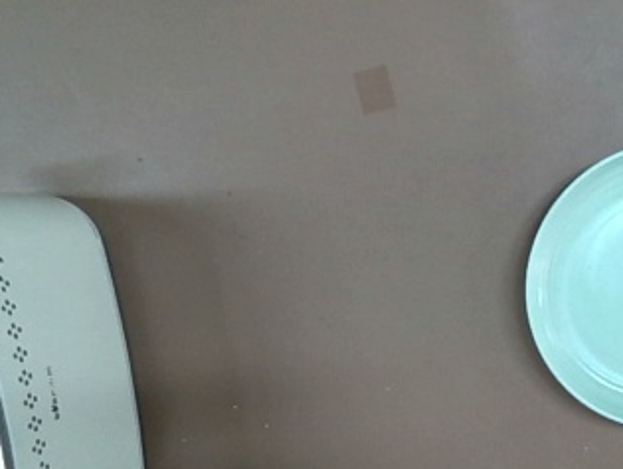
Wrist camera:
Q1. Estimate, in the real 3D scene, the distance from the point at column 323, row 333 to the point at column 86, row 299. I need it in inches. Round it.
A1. The distance is about 6 inches.

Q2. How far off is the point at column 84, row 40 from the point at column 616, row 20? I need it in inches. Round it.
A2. About 15 inches.

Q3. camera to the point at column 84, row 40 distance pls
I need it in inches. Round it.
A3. That's 23 inches.

